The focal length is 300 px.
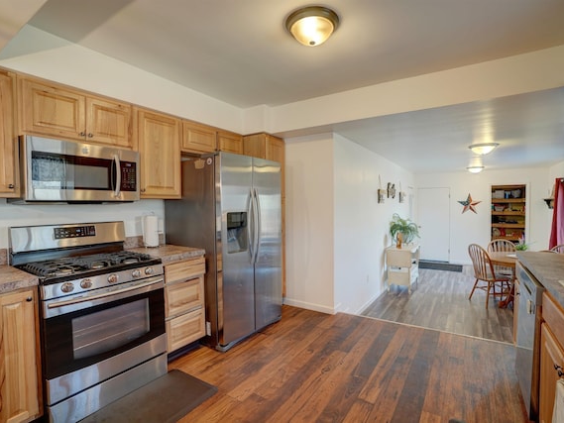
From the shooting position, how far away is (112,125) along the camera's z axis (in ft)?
7.92

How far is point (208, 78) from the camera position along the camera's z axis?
278 cm

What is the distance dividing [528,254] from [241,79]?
2.97 m

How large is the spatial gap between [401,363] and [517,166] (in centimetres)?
671

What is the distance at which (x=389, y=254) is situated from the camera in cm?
557

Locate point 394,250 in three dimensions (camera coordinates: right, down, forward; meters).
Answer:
(2.06, 0.71, 5.52)

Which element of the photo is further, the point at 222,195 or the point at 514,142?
the point at 514,142

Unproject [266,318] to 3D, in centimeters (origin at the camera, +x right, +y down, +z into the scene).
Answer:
(-17, 112, 314)

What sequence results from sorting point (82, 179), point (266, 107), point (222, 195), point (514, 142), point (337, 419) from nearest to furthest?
point (337, 419), point (82, 179), point (222, 195), point (266, 107), point (514, 142)

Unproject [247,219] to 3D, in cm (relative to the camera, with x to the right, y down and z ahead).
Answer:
(-34, 8, 290)

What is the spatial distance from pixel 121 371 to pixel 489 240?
8362 millimetres

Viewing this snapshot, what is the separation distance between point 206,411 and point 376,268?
12.7 ft

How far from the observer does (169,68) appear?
258 centimetres

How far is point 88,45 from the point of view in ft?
7.19

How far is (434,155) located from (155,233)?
479 cm

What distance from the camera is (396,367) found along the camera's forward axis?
7.97 feet

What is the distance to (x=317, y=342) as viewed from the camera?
288 cm

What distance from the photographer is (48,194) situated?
204 centimetres

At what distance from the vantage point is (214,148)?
3294mm

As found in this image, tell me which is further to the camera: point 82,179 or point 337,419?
point 82,179

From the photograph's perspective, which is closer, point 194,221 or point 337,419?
point 337,419

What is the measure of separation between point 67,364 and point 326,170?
2941mm

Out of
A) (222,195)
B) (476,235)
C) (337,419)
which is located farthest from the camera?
(476,235)
